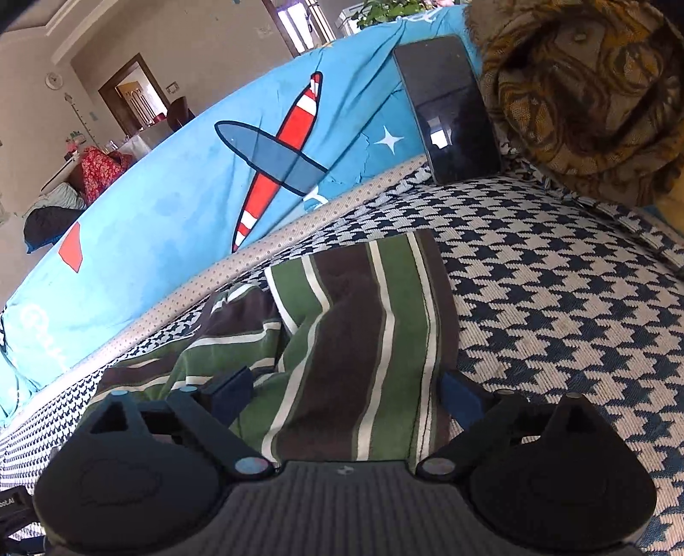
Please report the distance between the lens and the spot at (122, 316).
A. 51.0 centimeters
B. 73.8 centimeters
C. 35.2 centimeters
C
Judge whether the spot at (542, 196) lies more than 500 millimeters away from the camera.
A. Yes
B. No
B
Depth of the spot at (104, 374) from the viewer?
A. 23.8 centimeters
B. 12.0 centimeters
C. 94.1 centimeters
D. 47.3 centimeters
A
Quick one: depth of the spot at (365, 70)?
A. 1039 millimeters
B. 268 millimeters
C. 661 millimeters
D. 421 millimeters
B
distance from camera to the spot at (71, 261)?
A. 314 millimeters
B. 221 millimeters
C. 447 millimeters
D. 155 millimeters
A
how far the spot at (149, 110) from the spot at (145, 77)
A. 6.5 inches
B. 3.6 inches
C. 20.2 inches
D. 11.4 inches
C
